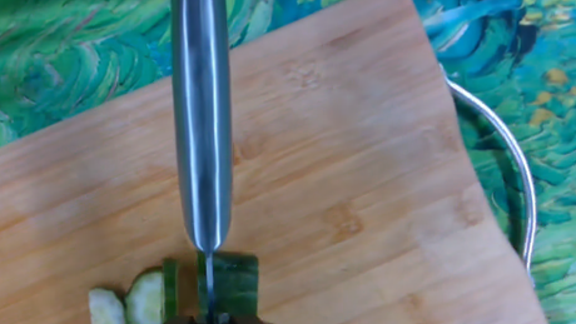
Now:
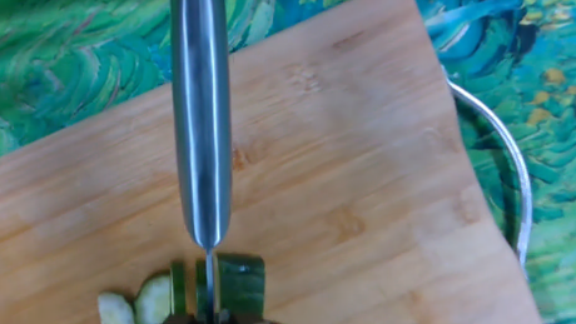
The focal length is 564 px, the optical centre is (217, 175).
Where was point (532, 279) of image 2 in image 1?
[539, 286]
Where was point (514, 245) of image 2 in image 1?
[519, 250]
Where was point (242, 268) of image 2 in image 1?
[233, 265]
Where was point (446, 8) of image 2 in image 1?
[444, 7]
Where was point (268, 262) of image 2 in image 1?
[263, 260]
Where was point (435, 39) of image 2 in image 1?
[433, 38]
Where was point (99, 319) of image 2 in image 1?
[89, 315]
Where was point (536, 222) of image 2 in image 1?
[542, 225]
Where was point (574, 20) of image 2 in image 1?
[574, 21]
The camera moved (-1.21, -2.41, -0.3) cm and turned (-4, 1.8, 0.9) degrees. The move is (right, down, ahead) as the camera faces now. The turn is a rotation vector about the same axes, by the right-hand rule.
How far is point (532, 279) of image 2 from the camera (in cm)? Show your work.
Match in image 1: (539, 286)
Lens distortion: small
Without the rotation = (539, 286) rotated by (4, -1.8, -0.9) degrees = (514, 239)
Disparity in y = 239 - 279 = -40 px
Pixels from centre = 239 - 175 = 64 px
Depth = (focal length * move down - pixels from centre * move ahead) / disparity = (564 * (-2.41) - 64 * (-0.3)) / (-40) = (-1359.24 - (-19.2)) / (-40) = -1340.04 / (-40) = 33.5 cm
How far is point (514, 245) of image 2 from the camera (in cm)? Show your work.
Match in image 1: (519, 250)
Lens distortion: small
Without the rotation = (519, 250) rotated by (4, -1.8, -0.9) degrees = (496, 205)
Disparity in y = 205 - 245 = -40 px
Pixels from centre = 205 - 175 = 30 px
Depth = (focal length * move down - pixels from centre * move ahead) / disparity = (564 * (-2.41) - 30 * (-0.3)) / (-40) = (-1359.24 - (-9)) / (-40) = -1350.24 / (-40) = 33.8 cm
